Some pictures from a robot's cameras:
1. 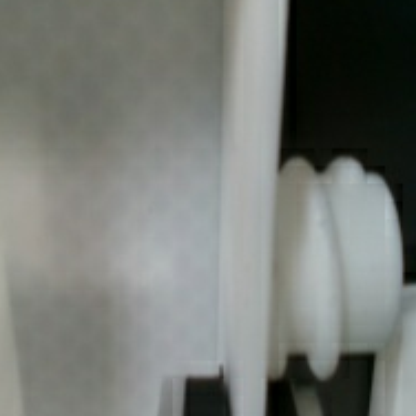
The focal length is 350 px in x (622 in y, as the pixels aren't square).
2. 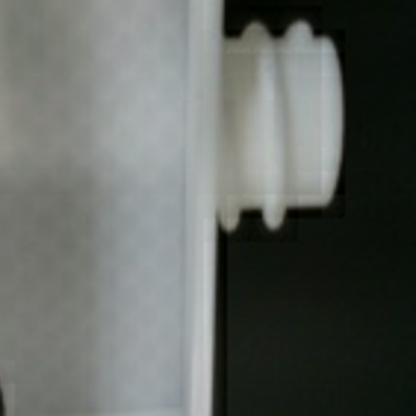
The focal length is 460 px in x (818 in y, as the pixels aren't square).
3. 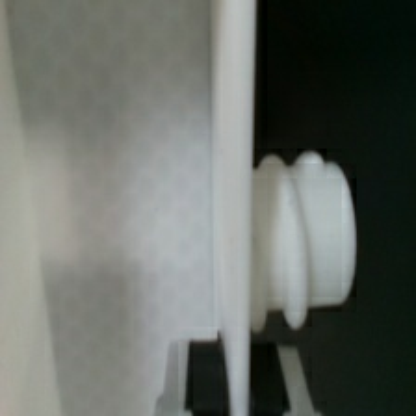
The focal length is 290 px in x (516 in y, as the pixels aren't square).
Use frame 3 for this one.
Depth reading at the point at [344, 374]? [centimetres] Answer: It's about 15.3 cm away.
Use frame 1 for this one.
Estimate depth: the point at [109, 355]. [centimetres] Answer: Approximately 10.6 cm.
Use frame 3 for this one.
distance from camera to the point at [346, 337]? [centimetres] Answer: 14.9 cm or so.
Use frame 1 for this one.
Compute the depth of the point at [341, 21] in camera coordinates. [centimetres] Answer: 9.0 cm or so.
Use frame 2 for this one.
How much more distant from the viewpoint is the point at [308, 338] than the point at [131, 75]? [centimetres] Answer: Something like 2.4 cm.
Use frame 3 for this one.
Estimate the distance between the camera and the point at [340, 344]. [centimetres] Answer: Somewhere near 14.9 cm.
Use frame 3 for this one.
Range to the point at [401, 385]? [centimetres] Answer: I'd say 15.7 cm.
